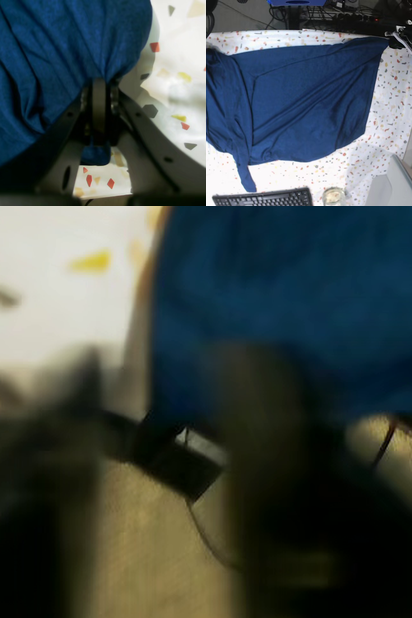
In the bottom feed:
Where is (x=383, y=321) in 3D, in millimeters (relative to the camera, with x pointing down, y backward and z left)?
(-21, -164, -41)

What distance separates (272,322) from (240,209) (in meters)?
0.03

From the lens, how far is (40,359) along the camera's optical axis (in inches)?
5.65

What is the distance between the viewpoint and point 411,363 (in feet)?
0.55

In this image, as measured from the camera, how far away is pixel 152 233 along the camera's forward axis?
0.510 ft

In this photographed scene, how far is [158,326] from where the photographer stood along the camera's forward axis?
15.4 cm

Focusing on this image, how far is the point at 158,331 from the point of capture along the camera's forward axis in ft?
0.50

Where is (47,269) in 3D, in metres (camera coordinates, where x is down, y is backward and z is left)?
(-0.031, -0.148, 0.034)

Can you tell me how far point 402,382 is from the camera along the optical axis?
16.8cm

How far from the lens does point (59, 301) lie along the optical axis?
0.15m

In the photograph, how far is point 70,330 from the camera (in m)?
0.15

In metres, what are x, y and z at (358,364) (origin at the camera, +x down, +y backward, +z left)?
(-0.011, -0.165, -0.036)

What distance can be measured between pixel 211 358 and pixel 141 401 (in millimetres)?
18

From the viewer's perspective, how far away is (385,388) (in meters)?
0.17
